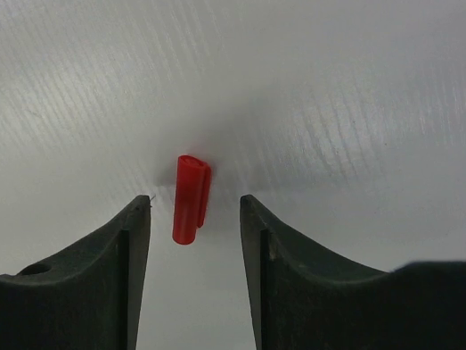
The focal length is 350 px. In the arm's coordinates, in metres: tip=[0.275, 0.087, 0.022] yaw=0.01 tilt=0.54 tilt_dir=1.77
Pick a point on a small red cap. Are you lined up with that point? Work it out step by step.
Small red cap: pixel (194, 171)
Where the gripper would land: (195, 199)
Error right in the image ≈ 0.000 m
Error up in the image ≈ 0.013 m
Image right, in the arm's axes = (cos(yaw), sin(yaw)) = (cos(0.01), sin(0.01)) = (1.000, 0.010)
Image up, in the arm's axes = (-sin(yaw), cos(yaw)) = (-0.010, 1.000)
Move = error right × image right + error up × image up = 0.000 × (1.000, 0.010) + 0.013 × (-0.010, 1.000) = (0.000, 0.013) m
Goal = tip + move = (0.275, 0.087) + (0.000, 0.013) = (0.275, 0.100) m
Distance to move = √(0.000² + 0.013²) = 0.013 m
Lined up (within 0.02 m)? 0.013 < 0.02, so yes
